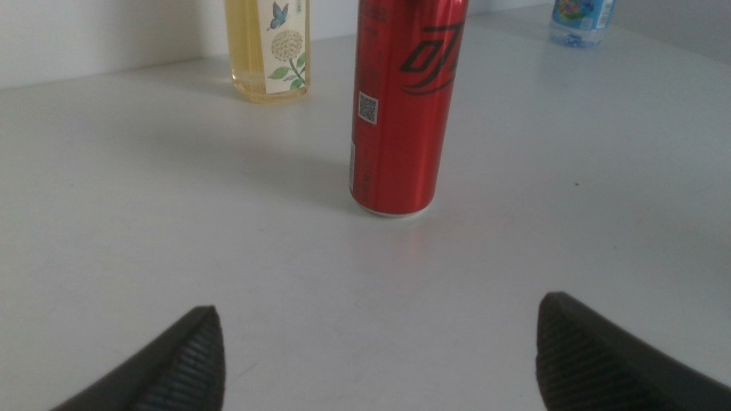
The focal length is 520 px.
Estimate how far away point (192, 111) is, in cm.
42.2
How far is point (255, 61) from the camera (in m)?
0.426
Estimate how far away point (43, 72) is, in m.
0.454
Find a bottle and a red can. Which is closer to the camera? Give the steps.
Bottle: pixel (267, 23), depth ≈ 40.9 cm
Red can: pixel (409, 29), depth ≈ 25.1 cm
Compare the depths: 25.1 < 40.9
Closer to the camera: red can
